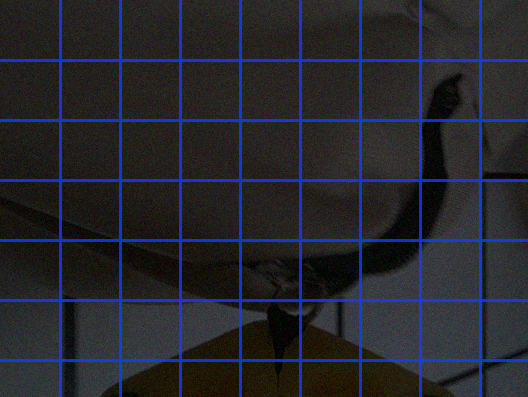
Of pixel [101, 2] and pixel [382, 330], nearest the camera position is pixel [101, 2].
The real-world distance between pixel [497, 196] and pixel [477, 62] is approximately 81 mm.
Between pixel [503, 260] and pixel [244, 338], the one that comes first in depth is pixel [244, 338].
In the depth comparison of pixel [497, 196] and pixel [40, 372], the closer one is pixel [40, 372].
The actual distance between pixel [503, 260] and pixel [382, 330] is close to 96 mm.
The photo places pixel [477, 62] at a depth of 194 mm.
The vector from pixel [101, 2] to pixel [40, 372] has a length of 102 mm.
